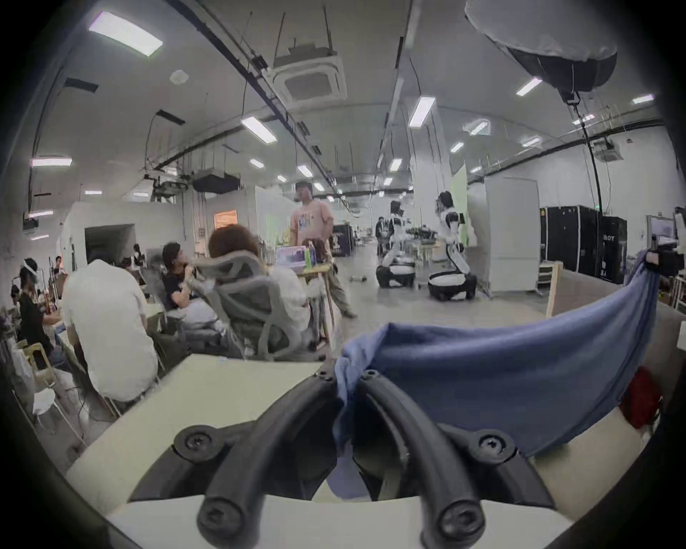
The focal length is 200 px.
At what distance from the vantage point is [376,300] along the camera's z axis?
3064mm

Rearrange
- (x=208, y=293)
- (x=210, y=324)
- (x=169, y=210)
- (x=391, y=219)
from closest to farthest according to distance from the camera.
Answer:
(x=208, y=293)
(x=210, y=324)
(x=391, y=219)
(x=169, y=210)

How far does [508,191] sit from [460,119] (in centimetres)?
450.2

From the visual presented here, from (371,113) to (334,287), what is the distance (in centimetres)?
532.7

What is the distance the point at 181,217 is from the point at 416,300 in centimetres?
750.3

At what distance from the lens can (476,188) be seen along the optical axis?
8.723 ft

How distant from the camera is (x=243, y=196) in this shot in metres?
5.757

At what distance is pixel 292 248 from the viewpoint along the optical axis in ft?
6.153

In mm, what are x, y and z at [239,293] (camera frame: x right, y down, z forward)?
(-415, 75, 744)

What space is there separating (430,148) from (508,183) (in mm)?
3479

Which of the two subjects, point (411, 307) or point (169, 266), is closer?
point (169, 266)

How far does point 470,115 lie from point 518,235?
5.087 m

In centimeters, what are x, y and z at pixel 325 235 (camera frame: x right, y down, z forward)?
(-20.9, -47.2, 235.6)

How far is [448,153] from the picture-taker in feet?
15.184

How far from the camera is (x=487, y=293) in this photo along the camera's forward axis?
102.42 inches

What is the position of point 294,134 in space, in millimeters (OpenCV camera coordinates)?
(-1194, -3411, 4089)

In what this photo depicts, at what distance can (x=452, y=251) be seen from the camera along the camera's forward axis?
262.0cm

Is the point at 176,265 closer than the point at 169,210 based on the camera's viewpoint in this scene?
Yes

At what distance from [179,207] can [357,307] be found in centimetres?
687.1

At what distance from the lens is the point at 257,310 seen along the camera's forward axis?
0.834 m

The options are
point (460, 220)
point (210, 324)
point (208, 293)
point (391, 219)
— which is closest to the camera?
point (208, 293)

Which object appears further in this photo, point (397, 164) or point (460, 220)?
point (397, 164)

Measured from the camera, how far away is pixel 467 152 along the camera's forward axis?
195.57 inches
